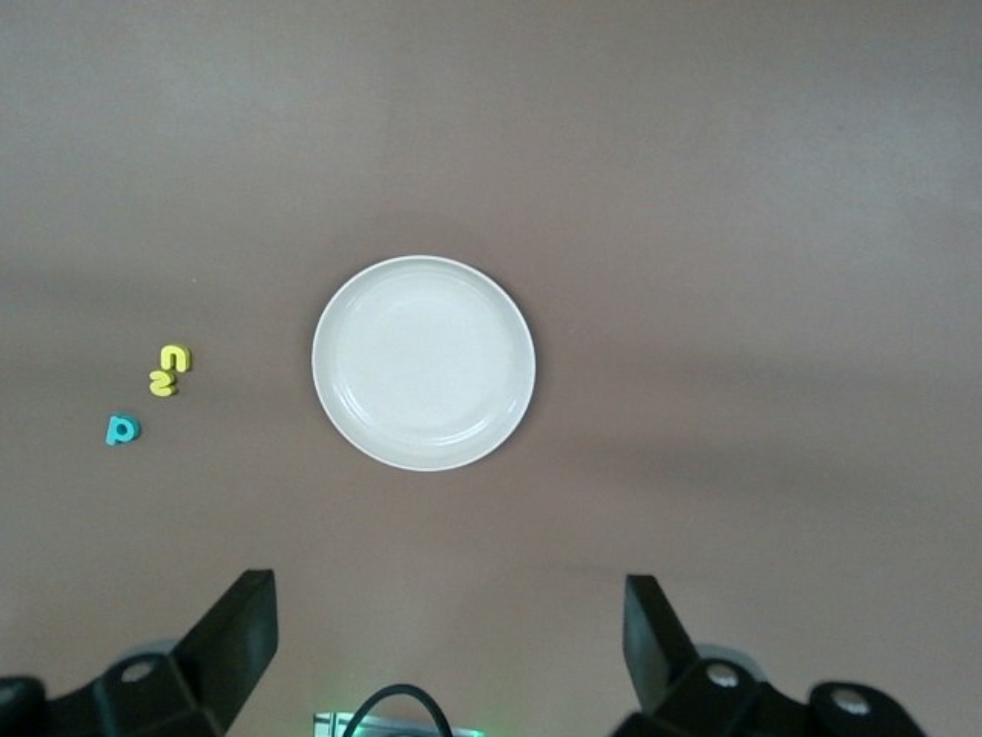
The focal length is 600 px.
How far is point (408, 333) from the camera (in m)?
0.541
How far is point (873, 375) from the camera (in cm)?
54.5
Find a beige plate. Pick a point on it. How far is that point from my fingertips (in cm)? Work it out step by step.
Where the fingertips would meet: at (455, 587), depth ~ 16.4 cm
Beige plate: at (425, 364), depth ~ 54.9 cm
Ahead = object depth - fingertip depth = 54.9 - 16.4 = 38.5 cm
Right of the fingertips ~ -5.3 cm
Down from the fingertips ~ -6.6 cm
Straight-line distance = sqrt(ahead**2 + right**2 + down**2) = sqrt(38.5**2 + (-5.3)**2 + (-6.6)**2) = 39.4 cm
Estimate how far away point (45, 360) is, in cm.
56.0
